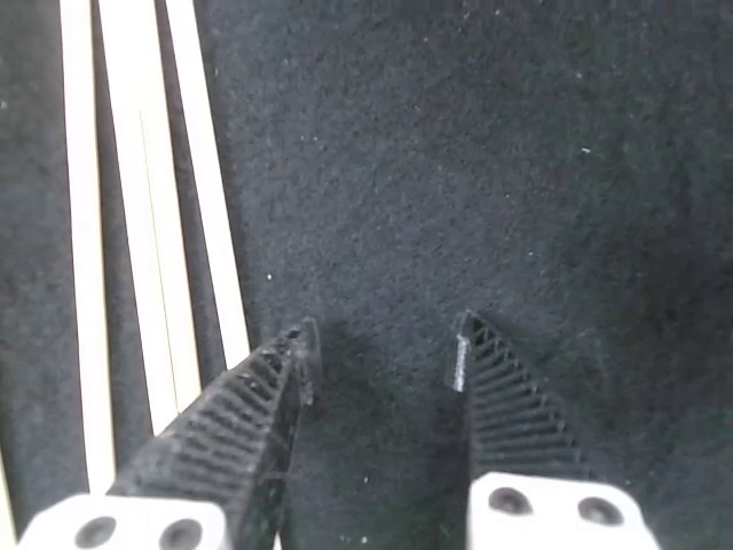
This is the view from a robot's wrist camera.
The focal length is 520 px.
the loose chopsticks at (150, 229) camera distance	13 cm
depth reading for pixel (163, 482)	8 cm
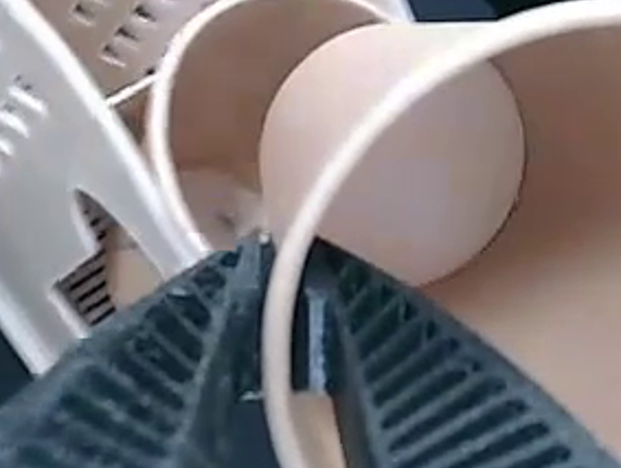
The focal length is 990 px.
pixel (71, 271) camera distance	27 cm
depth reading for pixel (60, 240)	26 cm
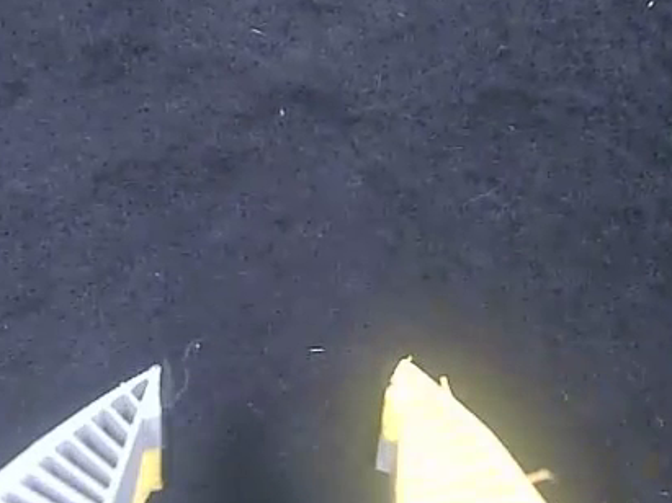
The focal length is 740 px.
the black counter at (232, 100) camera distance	17 cm
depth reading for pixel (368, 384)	17 cm
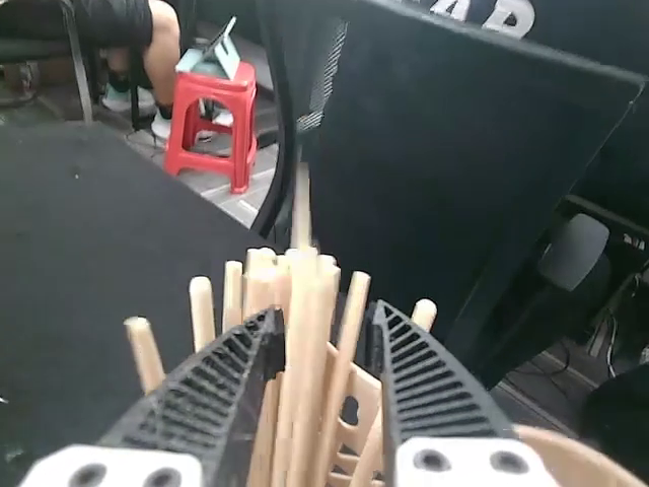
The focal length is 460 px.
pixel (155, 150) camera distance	161 cm
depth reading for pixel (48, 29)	140 cm
